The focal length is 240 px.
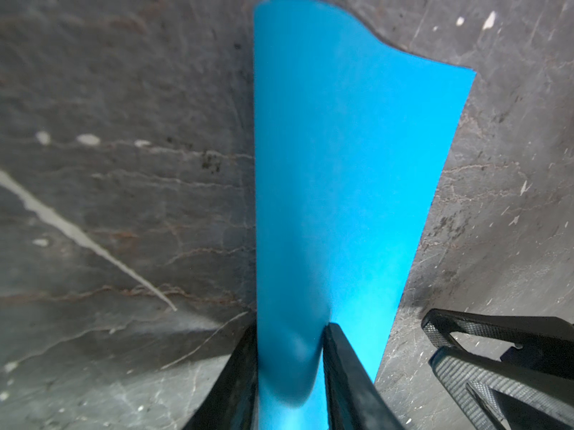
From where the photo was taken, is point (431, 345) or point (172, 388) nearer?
point (172, 388)

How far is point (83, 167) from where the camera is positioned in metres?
0.053

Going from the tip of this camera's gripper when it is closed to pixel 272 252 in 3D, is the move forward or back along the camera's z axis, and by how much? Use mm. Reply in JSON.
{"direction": "back", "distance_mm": 19}

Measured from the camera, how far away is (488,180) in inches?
4.98

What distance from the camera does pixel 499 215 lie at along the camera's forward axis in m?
0.148

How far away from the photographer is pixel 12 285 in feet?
0.188

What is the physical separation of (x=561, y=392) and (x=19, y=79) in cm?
20.0

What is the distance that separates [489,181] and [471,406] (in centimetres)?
10.7

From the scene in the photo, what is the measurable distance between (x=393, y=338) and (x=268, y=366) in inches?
3.82

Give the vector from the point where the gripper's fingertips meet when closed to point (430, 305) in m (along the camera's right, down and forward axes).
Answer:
(0.092, 0.008, 0.060)

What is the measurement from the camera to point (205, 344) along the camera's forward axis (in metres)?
0.089

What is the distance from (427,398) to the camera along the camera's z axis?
23.6 centimetres

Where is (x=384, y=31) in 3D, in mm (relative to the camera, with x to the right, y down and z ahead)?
(29, -51, 69)

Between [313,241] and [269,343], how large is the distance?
39 millimetres

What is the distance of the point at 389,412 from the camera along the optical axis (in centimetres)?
6.3

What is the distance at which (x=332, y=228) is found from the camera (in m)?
0.083

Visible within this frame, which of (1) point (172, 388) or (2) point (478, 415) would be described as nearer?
(1) point (172, 388)

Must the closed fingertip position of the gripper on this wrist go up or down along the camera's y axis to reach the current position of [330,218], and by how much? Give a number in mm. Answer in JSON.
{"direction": "up", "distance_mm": 46}

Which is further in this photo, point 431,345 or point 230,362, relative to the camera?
point 431,345

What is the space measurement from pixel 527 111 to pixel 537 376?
0.117 m

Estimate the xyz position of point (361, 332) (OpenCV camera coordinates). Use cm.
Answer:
(3.7, 5.5, 12.2)

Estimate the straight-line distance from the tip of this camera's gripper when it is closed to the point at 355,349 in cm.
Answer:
4.8

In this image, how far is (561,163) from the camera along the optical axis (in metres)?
0.158

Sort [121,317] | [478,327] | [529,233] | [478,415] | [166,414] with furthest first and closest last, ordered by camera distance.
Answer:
[529,233]
[478,327]
[478,415]
[166,414]
[121,317]

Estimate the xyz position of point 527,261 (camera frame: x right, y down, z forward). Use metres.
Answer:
(0.210, 0.038, 0.207)

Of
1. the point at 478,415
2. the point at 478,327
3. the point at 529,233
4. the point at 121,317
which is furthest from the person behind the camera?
the point at 529,233
